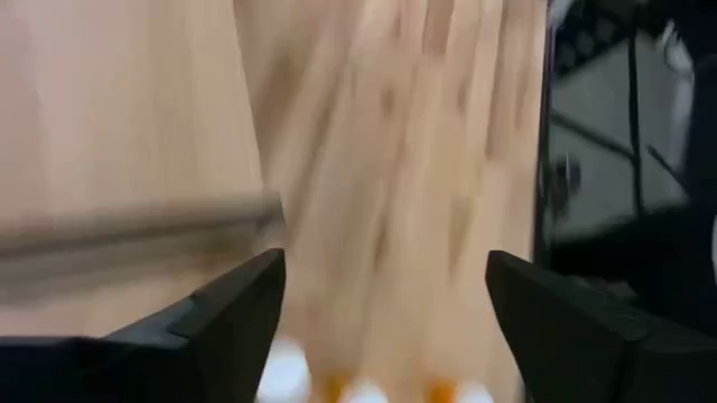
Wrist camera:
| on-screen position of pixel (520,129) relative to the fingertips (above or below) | above |
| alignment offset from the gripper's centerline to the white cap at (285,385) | left: 7.4 cm; down: 19.0 cm |
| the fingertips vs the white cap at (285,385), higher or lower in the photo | higher |
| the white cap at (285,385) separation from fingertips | 24.5 cm |
